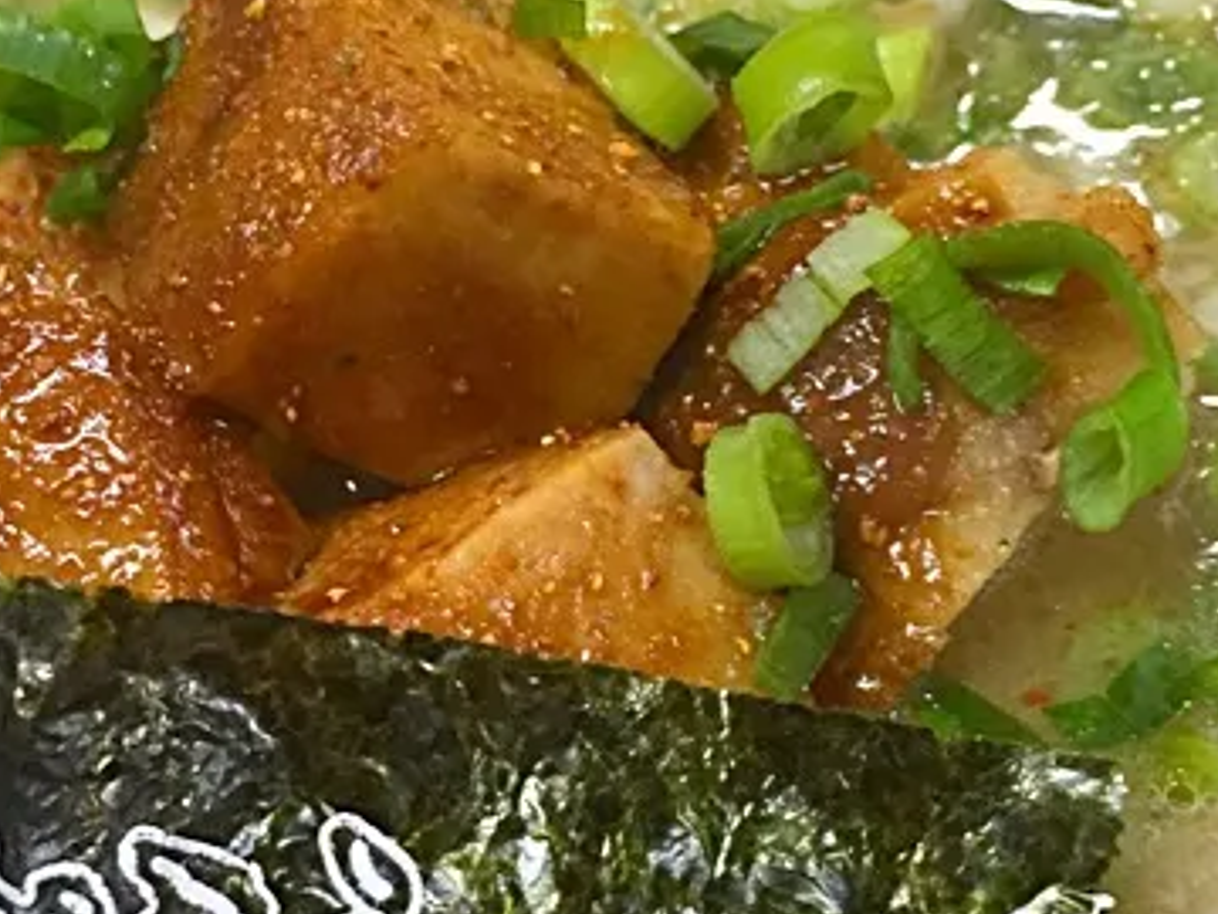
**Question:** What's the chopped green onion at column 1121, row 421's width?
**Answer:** 0.9 centimetres

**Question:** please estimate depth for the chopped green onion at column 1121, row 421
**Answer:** 28.1 centimetres

